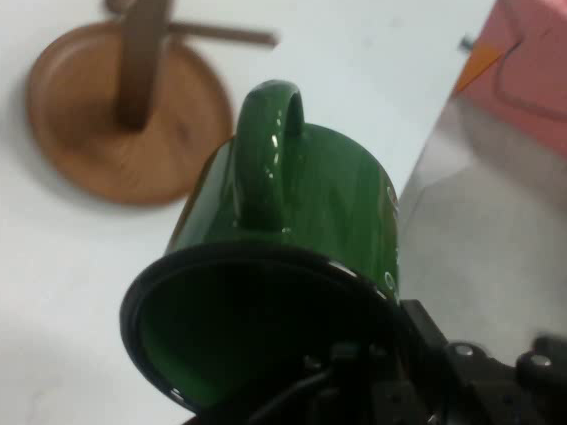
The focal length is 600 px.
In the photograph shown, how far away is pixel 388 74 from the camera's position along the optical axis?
54.4cm

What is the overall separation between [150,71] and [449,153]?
1141mm

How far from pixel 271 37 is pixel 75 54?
198mm

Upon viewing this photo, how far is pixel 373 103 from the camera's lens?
1.739 feet

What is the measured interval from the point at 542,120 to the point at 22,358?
4.119 ft

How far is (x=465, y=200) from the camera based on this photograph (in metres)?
1.382

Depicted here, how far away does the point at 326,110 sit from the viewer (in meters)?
0.515

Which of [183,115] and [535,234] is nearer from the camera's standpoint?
[183,115]

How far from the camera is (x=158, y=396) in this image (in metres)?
0.413

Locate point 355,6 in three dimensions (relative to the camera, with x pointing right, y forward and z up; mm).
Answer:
(66, 555, 188)

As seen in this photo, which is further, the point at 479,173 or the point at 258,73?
the point at 479,173

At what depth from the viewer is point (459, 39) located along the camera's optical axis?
58.1 centimetres

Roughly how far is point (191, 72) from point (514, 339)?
3.643 feet

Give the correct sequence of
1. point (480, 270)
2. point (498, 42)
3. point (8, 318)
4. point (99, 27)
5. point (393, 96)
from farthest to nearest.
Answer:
1. point (480, 270)
2. point (498, 42)
3. point (393, 96)
4. point (99, 27)
5. point (8, 318)

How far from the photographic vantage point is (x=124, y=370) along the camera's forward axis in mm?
411

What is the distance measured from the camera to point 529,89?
1267mm

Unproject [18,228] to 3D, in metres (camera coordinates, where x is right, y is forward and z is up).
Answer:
(-0.180, 0.419, -0.011)

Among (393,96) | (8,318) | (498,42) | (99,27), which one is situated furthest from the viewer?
(498,42)

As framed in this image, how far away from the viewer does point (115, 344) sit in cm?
41.6

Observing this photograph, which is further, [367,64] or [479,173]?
[479,173]

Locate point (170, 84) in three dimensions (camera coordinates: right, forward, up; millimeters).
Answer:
(-88, 475, 100)

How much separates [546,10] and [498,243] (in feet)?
1.763

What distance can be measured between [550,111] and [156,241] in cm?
111.3
